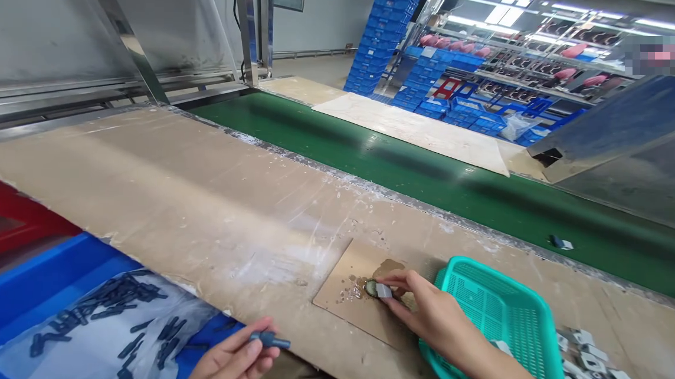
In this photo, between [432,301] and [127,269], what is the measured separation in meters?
0.627

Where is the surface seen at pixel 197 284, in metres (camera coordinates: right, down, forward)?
(-0.204, 0.185, 0.246)

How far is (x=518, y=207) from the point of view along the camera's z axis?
624 millimetres

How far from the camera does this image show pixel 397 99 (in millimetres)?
2834

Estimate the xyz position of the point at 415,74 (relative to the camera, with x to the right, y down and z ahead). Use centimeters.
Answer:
(94.3, -189.5, 250.2)

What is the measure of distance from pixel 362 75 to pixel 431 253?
3.141 metres

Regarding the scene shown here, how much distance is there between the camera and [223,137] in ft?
1.627

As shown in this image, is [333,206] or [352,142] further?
[352,142]

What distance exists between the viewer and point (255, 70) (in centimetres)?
76.5

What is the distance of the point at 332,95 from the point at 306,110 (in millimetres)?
294

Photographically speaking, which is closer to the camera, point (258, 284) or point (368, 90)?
point (258, 284)

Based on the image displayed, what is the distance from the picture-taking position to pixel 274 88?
0.847 meters

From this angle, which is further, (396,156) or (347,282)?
(396,156)

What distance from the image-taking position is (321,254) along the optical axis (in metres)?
0.334

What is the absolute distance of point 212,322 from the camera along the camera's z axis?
36.2 centimetres

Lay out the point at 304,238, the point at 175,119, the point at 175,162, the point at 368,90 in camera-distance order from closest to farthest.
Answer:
the point at 304,238
the point at 175,162
the point at 175,119
the point at 368,90

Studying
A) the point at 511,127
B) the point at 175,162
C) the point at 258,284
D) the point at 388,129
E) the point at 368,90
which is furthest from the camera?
the point at 511,127

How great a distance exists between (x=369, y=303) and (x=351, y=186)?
12.16 inches

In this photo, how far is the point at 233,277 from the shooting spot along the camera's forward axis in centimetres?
26.6

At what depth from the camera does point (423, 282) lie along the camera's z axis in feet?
0.802

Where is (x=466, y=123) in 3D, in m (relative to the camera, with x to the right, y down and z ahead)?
(1.911, -1.303, 3.109)

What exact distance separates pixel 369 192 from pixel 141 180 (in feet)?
1.637

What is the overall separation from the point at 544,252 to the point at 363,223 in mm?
447
